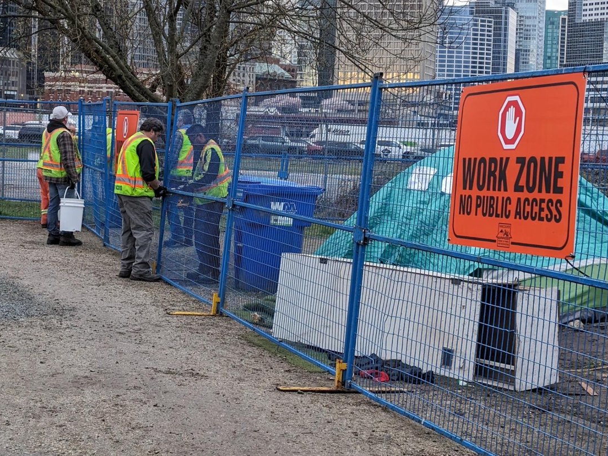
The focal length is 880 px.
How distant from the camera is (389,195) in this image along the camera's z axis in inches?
222

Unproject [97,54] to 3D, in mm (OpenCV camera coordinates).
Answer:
(-3740, -3144, 15871)

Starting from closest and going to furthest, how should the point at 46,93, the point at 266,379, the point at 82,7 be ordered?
the point at 266,379 < the point at 82,7 < the point at 46,93

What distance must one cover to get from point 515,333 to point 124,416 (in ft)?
7.56

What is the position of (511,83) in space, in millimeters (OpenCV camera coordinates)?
(1064, -738, 4496)

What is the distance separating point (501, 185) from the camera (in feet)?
14.8

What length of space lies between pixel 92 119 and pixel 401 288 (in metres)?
9.46

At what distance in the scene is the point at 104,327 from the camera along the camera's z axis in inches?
300

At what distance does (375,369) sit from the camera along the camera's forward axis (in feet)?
19.4

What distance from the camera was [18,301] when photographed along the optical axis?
27.7ft

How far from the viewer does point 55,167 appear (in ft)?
42.1

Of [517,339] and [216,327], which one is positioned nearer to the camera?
[517,339]

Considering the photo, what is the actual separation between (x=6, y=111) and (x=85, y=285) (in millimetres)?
7520

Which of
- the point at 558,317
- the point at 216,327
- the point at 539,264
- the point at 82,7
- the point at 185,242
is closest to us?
the point at 558,317

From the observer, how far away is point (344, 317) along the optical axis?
6299mm

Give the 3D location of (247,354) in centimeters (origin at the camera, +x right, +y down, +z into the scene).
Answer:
(-45, 101, 702)

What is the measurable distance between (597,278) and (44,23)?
16.8 metres

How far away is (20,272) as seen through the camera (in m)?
10.2

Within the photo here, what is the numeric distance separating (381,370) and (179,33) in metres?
12.5

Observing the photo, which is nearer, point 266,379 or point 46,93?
point 266,379

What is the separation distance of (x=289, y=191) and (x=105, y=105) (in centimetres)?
639

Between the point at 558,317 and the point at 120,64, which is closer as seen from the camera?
the point at 558,317

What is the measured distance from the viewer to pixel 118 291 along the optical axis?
944 cm
